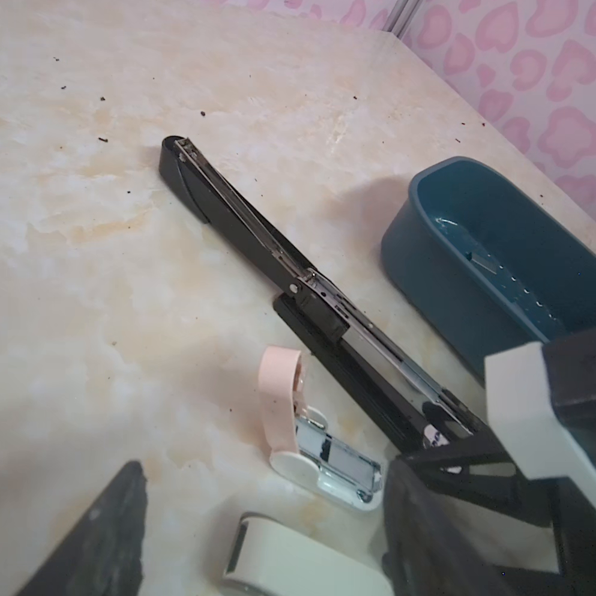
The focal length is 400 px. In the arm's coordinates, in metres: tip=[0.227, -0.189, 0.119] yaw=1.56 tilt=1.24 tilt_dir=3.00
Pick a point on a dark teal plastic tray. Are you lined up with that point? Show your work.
Dark teal plastic tray: at (478, 294)
Where the gripper would land if lowered vertically: (163, 564)
Offset right in the picture ≈ 0.183 m
Offset up in the picture ≈ 0.139 m
Picture right, in the arm's axes = (cos(yaw), sin(yaw)) = (cos(1.56), sin(1.56)) = (0.011, 1.000)
Picture up, in the arm's axes = (-sin(yaw), cos(yaw)) = (-1.000, 0.011)
Move = offset right × picture right + offset up × picture up = 0.183 × (0.011, 1.000) + 0.139 × (-1.000, 0.011) = (-0.137, 0.185) m
Target = tip + move = (0.227, -0.189) + (-0.137, 0.185) = (0.090, -0.004) m
Distance to move = √((-0.137)² + 0.185²) = 0.230 m
Lined up (within 0.02 m)? 0.230 ≥ 0.02, so no
